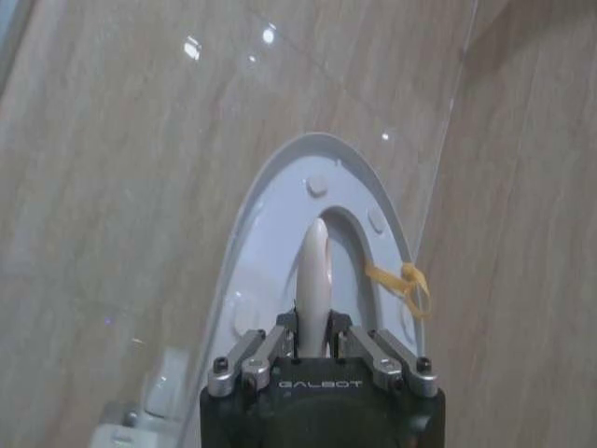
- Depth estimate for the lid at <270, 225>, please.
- 470 millimetres
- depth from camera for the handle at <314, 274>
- 205 millimetres
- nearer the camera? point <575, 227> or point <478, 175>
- point <575, 227>
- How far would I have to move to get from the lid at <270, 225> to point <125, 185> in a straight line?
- 361 millimetres
